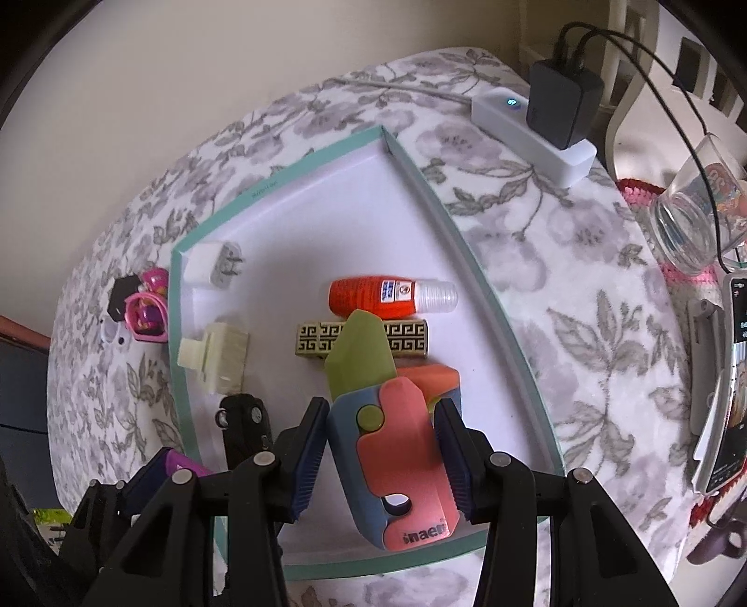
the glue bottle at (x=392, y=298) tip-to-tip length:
7.6 centimeters
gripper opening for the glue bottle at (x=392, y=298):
2.5 centimeters
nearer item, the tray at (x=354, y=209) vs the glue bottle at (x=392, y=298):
The glue bottle
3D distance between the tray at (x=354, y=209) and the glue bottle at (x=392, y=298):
9.3 centimeters
